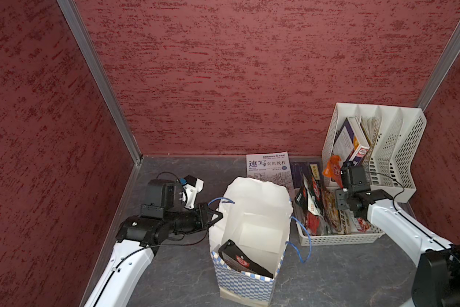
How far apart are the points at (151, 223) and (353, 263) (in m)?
0.71
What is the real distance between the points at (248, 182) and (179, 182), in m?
0.21
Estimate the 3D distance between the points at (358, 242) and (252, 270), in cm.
44.1
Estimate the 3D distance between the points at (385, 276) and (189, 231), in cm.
66.9
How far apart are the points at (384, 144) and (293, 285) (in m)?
0.72
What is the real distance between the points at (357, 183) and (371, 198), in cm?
7.5
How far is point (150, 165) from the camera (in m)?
1.20
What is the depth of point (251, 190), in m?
0.81
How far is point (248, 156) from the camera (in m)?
1.24
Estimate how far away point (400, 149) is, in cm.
116.6
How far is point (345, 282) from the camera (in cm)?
87.8
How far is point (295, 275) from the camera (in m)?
0.89
